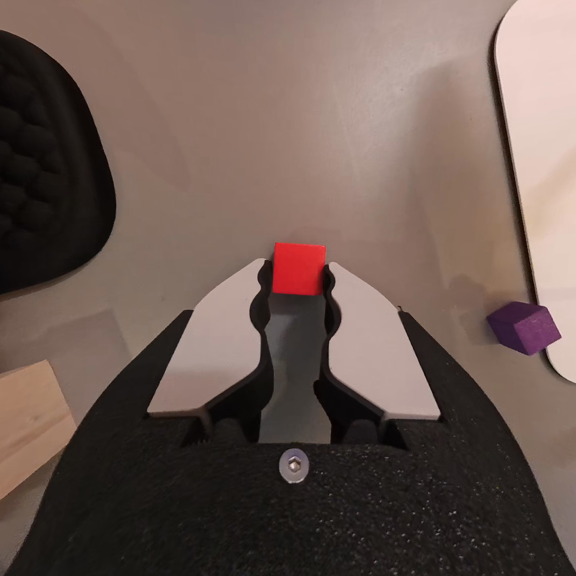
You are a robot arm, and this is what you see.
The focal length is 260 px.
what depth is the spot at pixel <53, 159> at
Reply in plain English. Somewhere near 134 millimetres.
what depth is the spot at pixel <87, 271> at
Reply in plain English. Somewhere near 157 millimetres.
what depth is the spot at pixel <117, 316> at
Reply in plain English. Somewhere near 160 millimetres.
